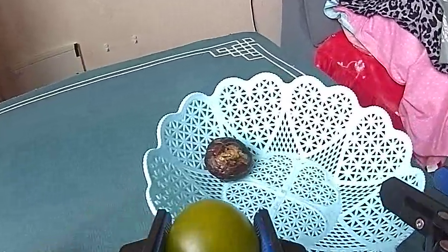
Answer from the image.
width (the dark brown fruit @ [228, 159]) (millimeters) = 41
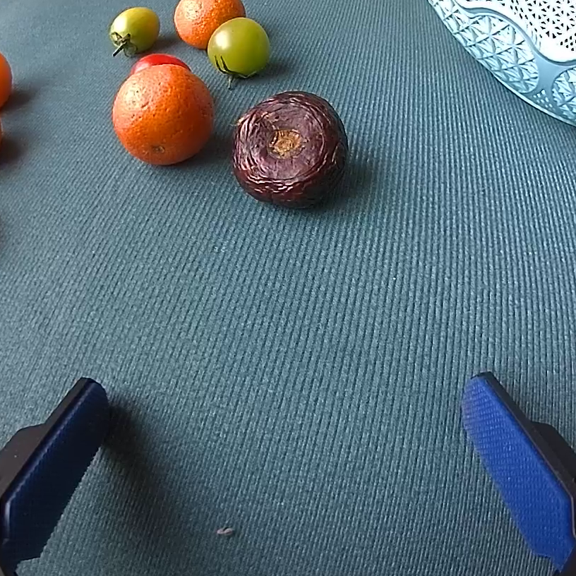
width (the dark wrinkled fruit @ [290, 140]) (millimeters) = 38
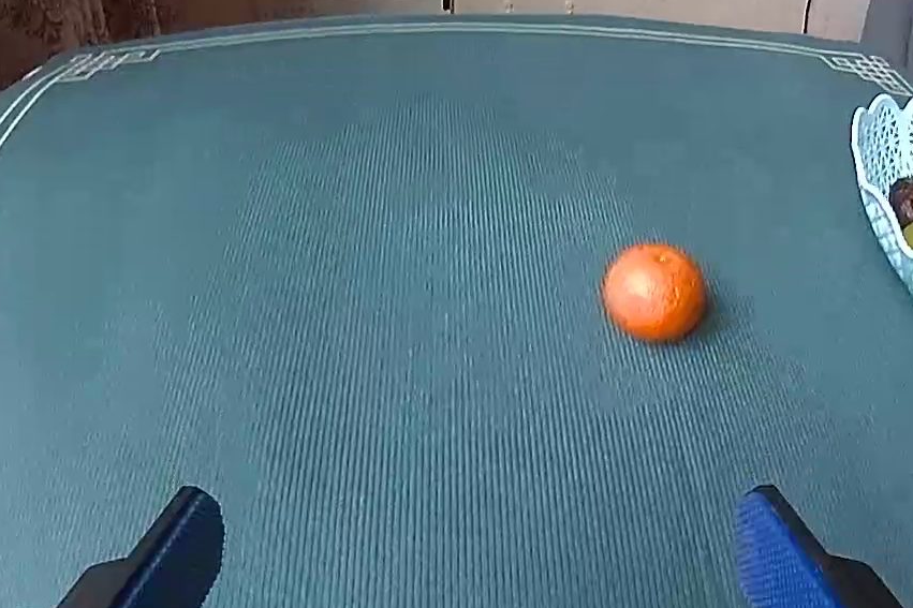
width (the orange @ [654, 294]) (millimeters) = 40
